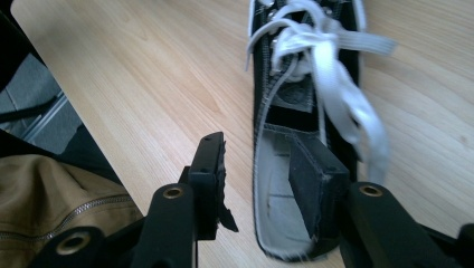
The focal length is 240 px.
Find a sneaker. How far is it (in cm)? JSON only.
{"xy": [313, 109], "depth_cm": 13.8}
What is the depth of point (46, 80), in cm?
130.2
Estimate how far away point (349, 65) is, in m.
0.162
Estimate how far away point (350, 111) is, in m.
0.116
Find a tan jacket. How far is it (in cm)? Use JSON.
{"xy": [56, 198], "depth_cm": 29.2}
